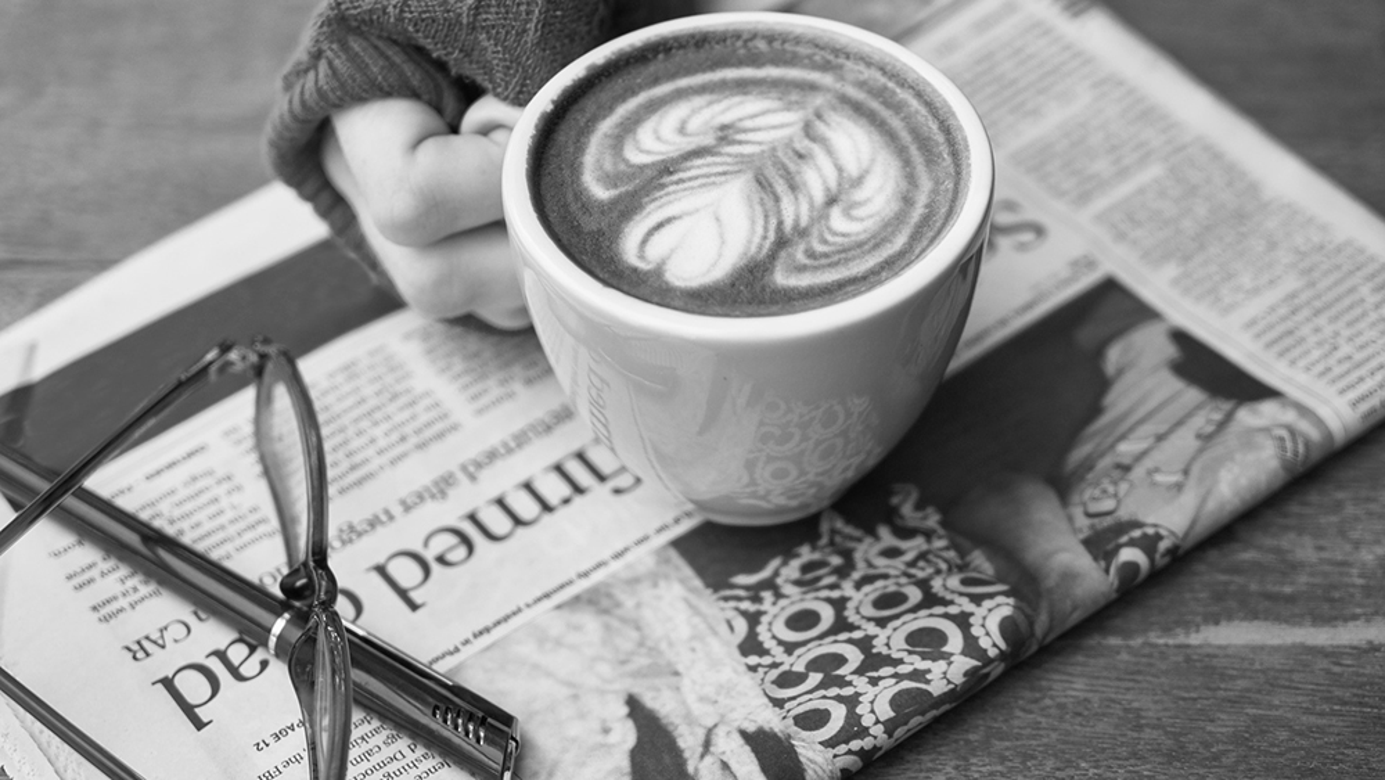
Report the point-to-point distance between the white ceramic cup near [752, 367] and the coffee cup near [748, 250]. Measure in millimeters. Roughly is fine.
30
Between the point at [89, 273] and the point at [802, 76], what's the distance (millimeters)? Roughly is fine.
218
How far back from the lens is the coffee cup near [748, 250] (millimeters)? Roughly is fine.
388
Please report the distance between the lens and the white ceramic cup near [752, 367]. Measure in millimeters. Roughly is fine.
371
What's the depth of the point at [966, 219] in this frame (millimeters)? Roughly is fine.
381
What's the distance from my viewpoint to the point at [226, 628] (millimeters)? Roughly is fine.
431
Do you think the point at [802, 76] or the point at [89, 273] is closer to the camera?
point at [802, 76]
Give the 3D distance separating the point at [226, 628] and the point at [966, 219]. Measure in millimeters. Roughly is fine.
196
